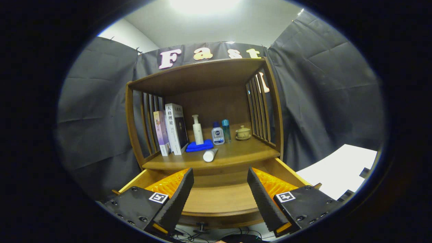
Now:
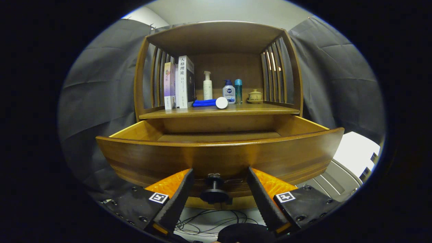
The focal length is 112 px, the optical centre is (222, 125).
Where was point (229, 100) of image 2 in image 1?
[218, 143]
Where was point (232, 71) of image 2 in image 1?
[219, 108]
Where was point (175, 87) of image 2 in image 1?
[168, 134]
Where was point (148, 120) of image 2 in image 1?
[150, 169]
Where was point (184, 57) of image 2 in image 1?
[170, 106]
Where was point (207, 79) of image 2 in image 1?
[196, 122]
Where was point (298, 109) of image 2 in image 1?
[279, 151]
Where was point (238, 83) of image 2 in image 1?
[225, 123]
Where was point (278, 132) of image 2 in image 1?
[265, 168]
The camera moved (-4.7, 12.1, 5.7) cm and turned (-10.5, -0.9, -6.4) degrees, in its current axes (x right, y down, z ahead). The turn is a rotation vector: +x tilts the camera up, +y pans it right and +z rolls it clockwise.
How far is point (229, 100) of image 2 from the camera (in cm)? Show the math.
Same point in image 1: (218, 143)
Lens distortion: too large to triangulate
Estimated depth ≈ 52.6 cm
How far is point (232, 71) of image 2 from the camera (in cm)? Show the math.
Same point in image 1: (219, 108)
Lens distortion: too large to triangulate
Estimated depth ≈ 58.1 cm
